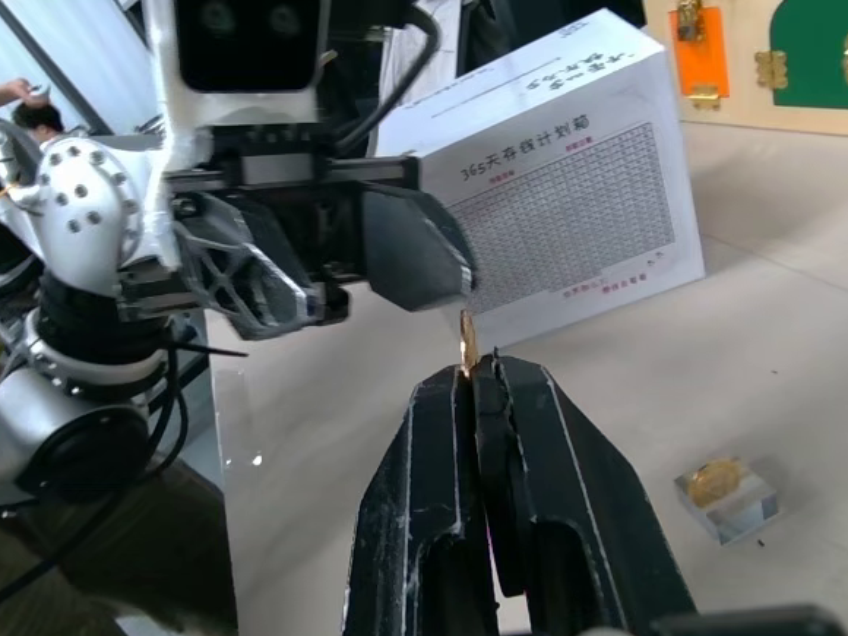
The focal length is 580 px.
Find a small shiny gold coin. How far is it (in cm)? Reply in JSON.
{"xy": [715, 478], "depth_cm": 24.1}
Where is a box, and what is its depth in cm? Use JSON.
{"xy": [550, 146], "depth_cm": 30.8}
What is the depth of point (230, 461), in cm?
40.8
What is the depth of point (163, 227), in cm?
16.4
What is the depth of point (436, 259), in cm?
14.6
